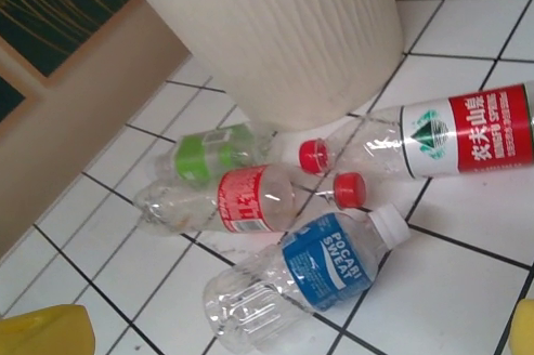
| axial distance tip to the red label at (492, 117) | 223 millimeters |
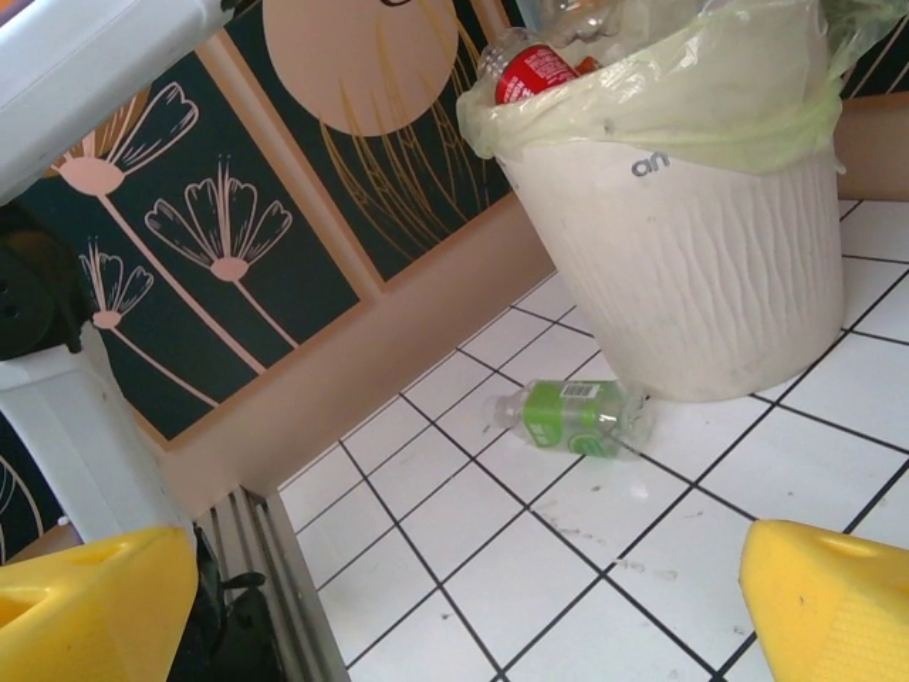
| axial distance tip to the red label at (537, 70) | 417 millimeters |
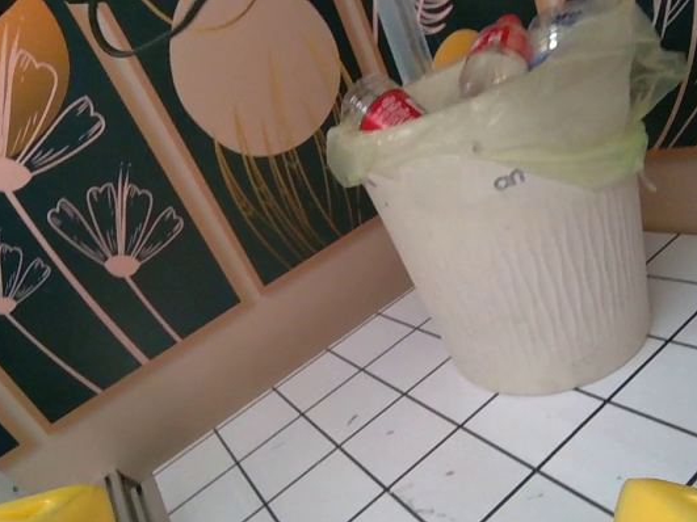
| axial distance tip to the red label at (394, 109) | 434 millimeters |
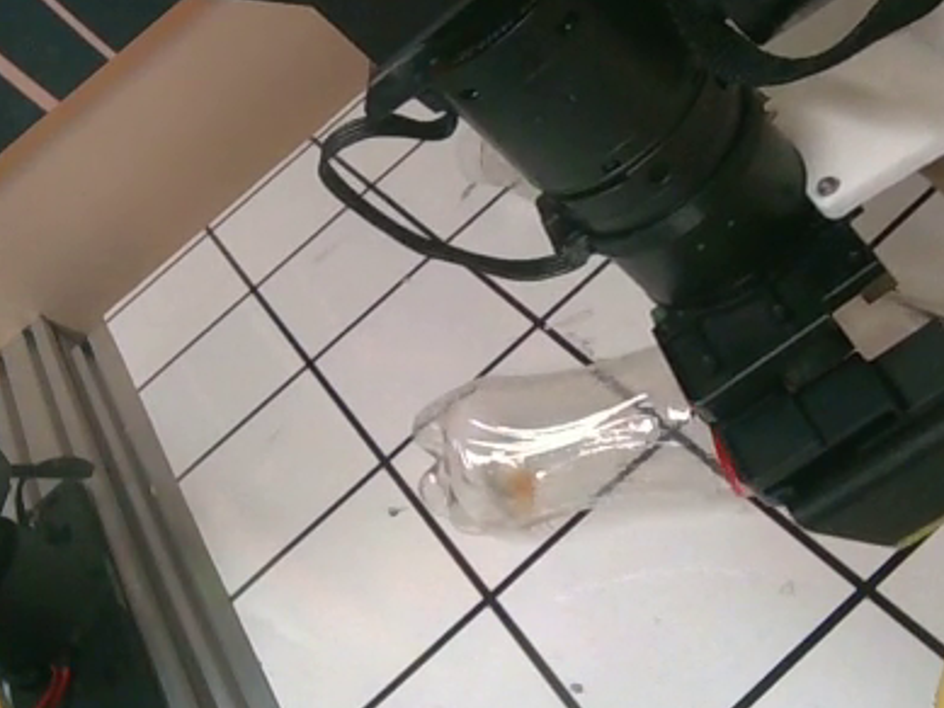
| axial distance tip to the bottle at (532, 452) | 281 millimeters |
